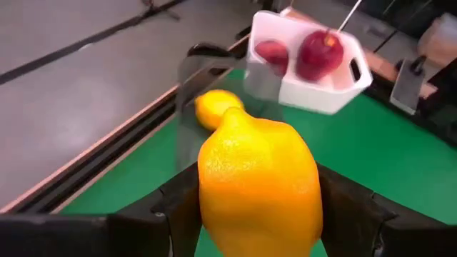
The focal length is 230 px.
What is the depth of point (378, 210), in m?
0.060
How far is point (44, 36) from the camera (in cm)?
156.8
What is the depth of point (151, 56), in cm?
167.2
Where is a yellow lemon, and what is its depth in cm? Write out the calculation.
Position in the image: (260, 203)
Endpoints: (199, 182), (318, 182)
Span in the image = 318 - 199 = 119 px
True span ≈ 4.3 cm
Depth = focal length * true span / span in the image = 230 * 4.3 / 119 = 8.3 cm
